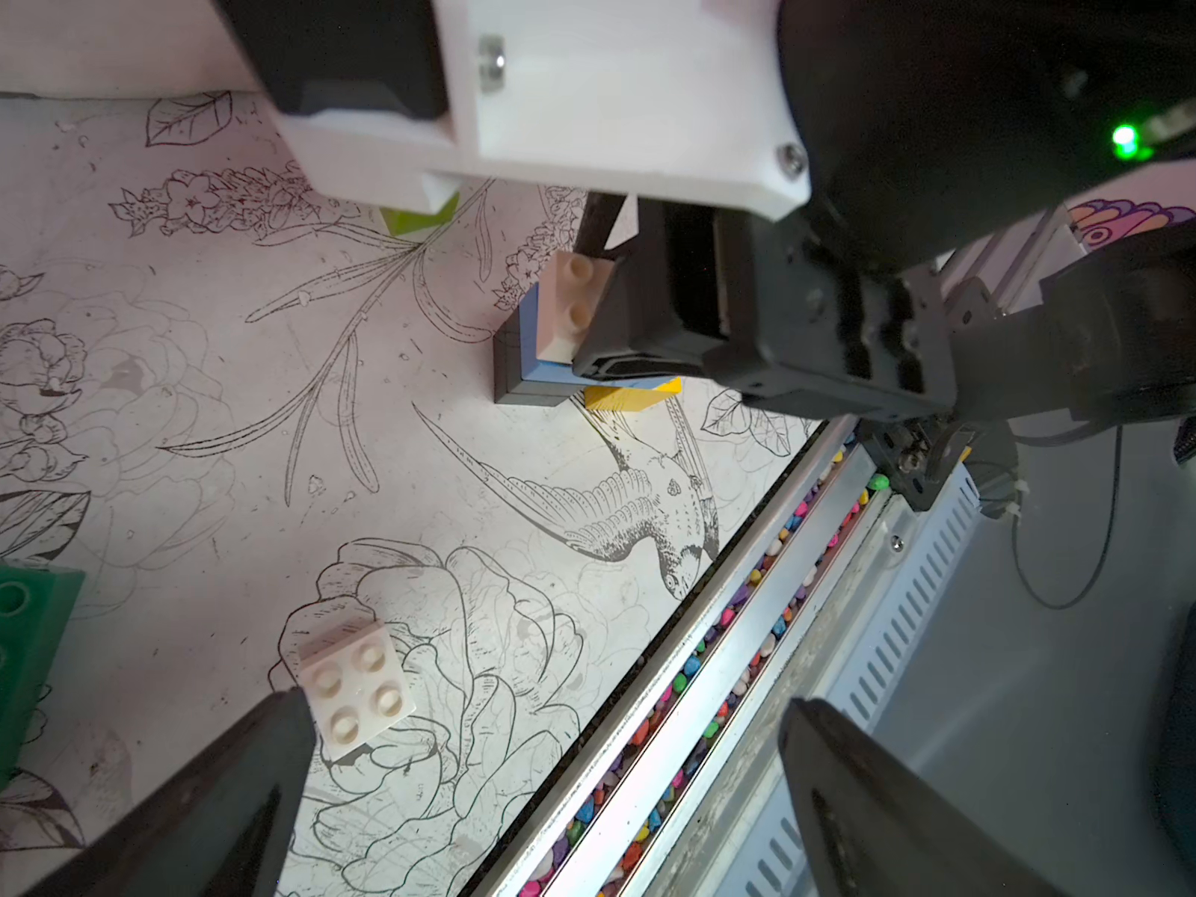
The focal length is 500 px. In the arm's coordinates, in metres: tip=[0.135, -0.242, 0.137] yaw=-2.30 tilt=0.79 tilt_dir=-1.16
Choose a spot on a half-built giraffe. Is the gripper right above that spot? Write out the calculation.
Half-built giraffe: pixel (537, 364)
Going straight down, the gripper lands at: (432, 639)
Error right in the image ≈ 0.022 m
Error up in the image ≈ 0.095 m
Image right, in the arm's axes = (cos(yaw), sin(yaw)) = (cos(-2.30), sin(-2.30)) = (-0.666, -0.746)
Image up, in the arm's axes = (-sin(yaw), cos(yaw)) = (0.746, -0.666)
Move = error right · image right + error up · image up = 0.022 · (-0.666, -0.746) + 0.095 · (0.746, -0.666) = (0.056, -0.080) m
Target = tip + move = (0.135, -0.242) + (0.056, -0.080) = (0.191, -0.322) m
Length of the move = √(0.056² + (-0.080)²) = 0.098 m
Lined up (within 0.02 m)? 0.098 ≥ 0.02, so no
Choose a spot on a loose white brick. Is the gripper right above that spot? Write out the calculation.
Loose white brick: pixel (358, 693)
Going straight down, the gripper lands at: (432, 639)
Error right in the image ≈ -0.028 m
Error up in the image ≈ -0.013 m
Image right, in the arm's axes = (cos(yaw), sin(yaw)) = (cos(-2.30), sin(-2.30)) = (-0.666, -0.746)
Image up, in the arm's axes = (-sin(yaw), cos(yaw)) = (0.746, -0.666)
Move = error right · image right + error up · image up = -0.028 · (-0.666, -0.746) + (-0.013) · (0.746, -0.666) = (0.009, 0.030) m
Target = tip + move = (0.135, -0.242) + (0.009, 0.030) = (0.144, -0.212) m
Length of the move = √(0.009² + 0.030²) = 0.031 m
Lined up (within 0.02 m)? 0.031 ≥ 0.02, so no
